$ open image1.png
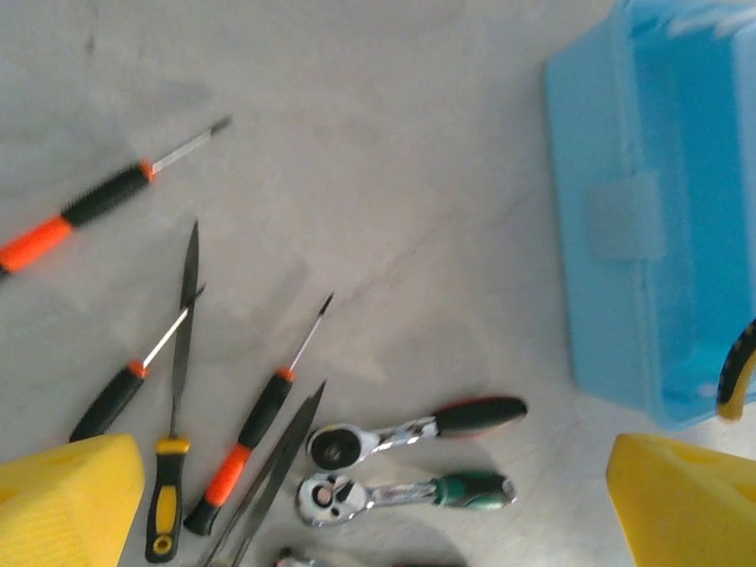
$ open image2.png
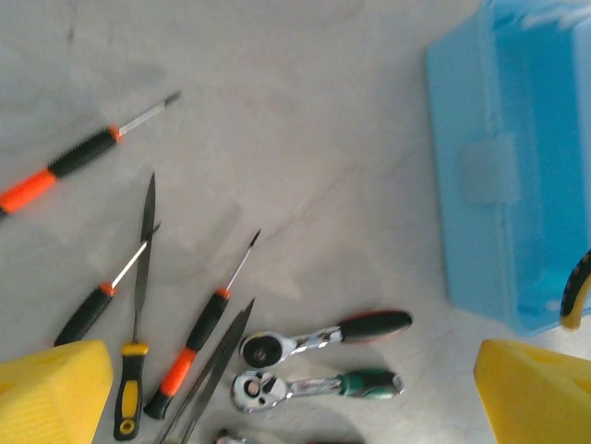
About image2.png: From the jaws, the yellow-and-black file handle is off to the left as seen in the photo.
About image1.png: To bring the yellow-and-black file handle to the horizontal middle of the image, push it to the right.
